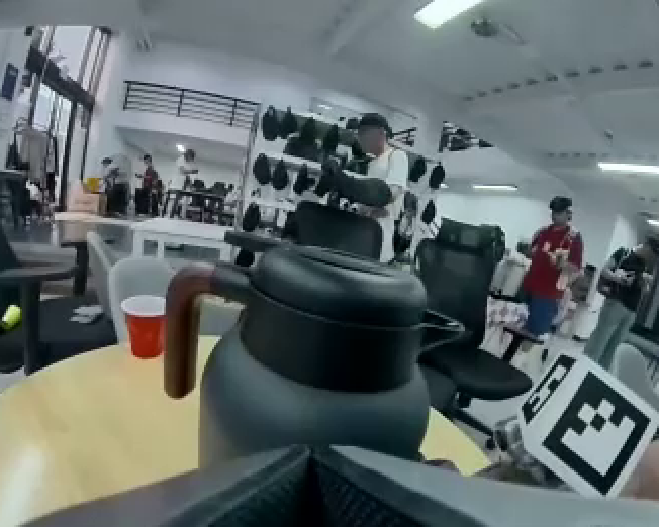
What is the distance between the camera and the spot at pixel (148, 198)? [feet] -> 21.8 ft.
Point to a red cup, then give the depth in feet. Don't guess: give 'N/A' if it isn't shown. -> (144, 326), 1.2 ft
